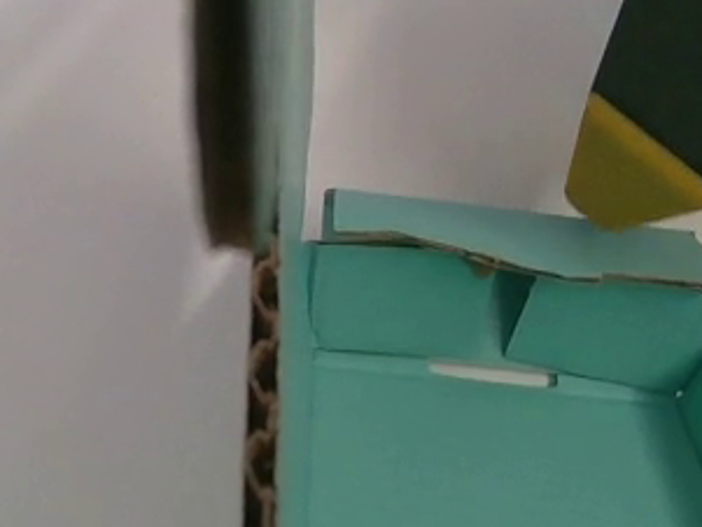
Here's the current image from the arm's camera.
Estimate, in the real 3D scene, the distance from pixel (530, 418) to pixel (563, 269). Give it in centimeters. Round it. roughly 5 cm
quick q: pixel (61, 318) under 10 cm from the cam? no
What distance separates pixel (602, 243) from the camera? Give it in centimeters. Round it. The camera is 23 cm from pixel (602, 243).
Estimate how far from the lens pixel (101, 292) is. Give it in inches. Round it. Roughly 10 in.
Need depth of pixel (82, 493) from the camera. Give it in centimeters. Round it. About 23 cm.
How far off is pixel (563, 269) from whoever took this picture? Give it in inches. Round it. I'd say 9 in.
